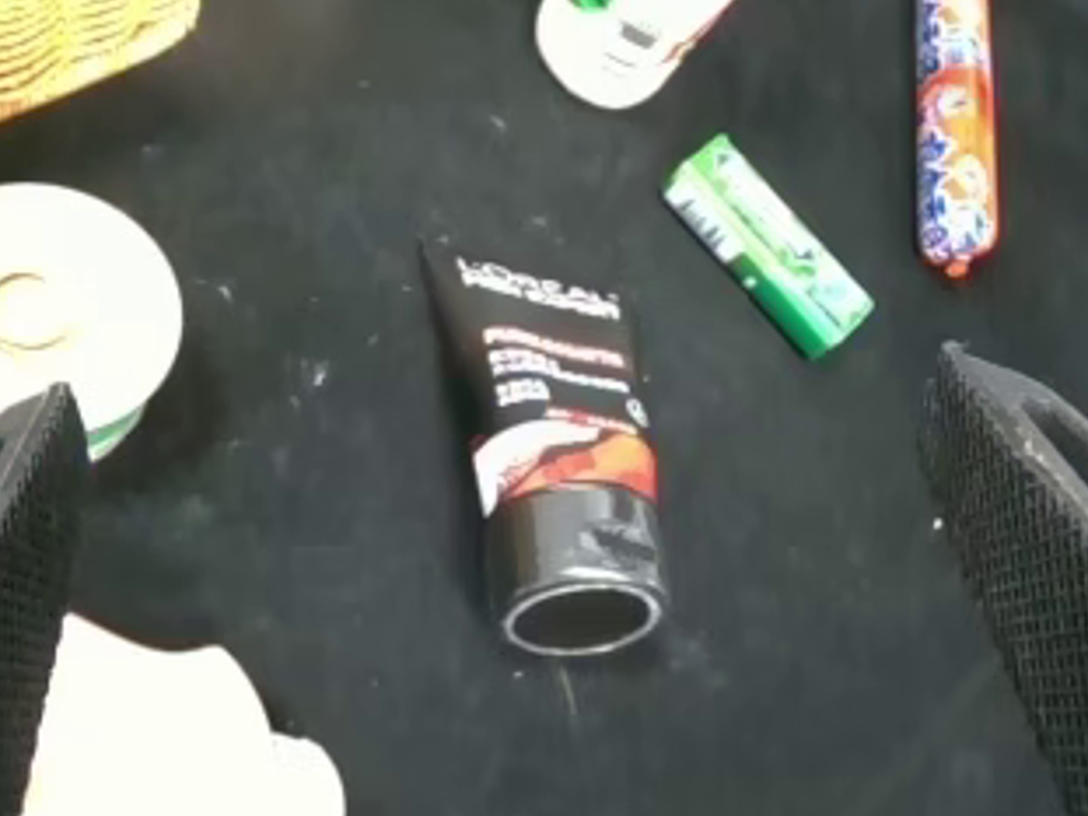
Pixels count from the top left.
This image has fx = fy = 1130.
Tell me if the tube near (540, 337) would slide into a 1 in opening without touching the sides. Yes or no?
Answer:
No.
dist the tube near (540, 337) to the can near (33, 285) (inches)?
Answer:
5.5
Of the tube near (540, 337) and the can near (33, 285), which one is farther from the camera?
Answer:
tube
